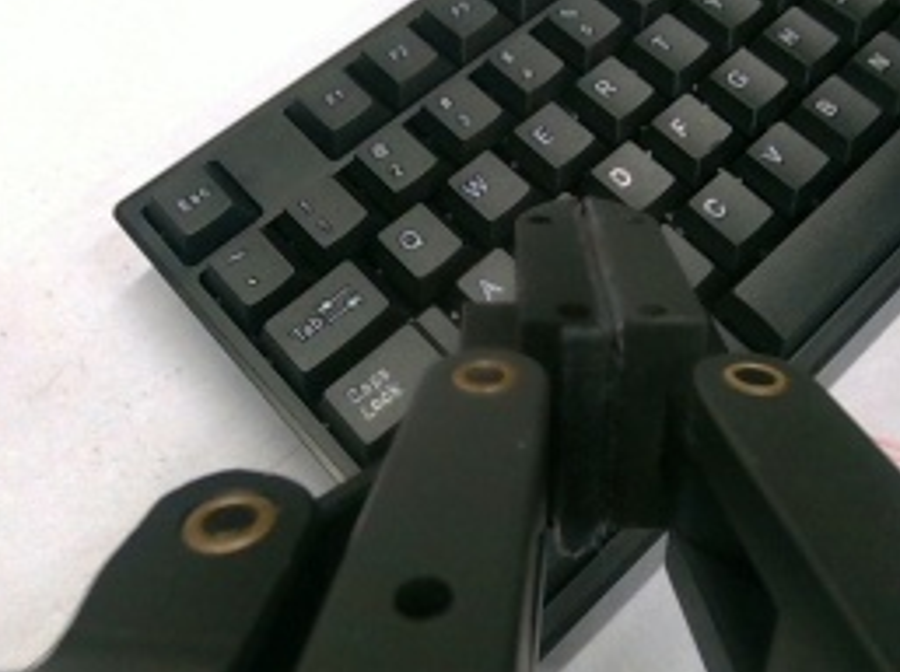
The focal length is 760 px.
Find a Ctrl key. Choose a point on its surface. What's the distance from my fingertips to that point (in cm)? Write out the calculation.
Where the fingertips would meet: at (559, 303), depth ≈ 10.8 cm
Ctrl key: at (369, 397), depth ≈ 14.2 cm
Ahead = object depth − fingertip depth = 14.2 − 10.8 = 3.4 cm
Right of the fingertips ≈ -3.4 cm
Down from the fingertips ≈ 1.6 cm
Total distance = √(ahead² + right² + down²) = √(3.4² + (-3.4)² + 1.6²) = 5.1 cm
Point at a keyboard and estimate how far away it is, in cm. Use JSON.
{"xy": [779, 78], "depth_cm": 17.0}
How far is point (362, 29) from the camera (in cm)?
20.5
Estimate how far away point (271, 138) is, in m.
0.17
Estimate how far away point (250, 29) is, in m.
0.21
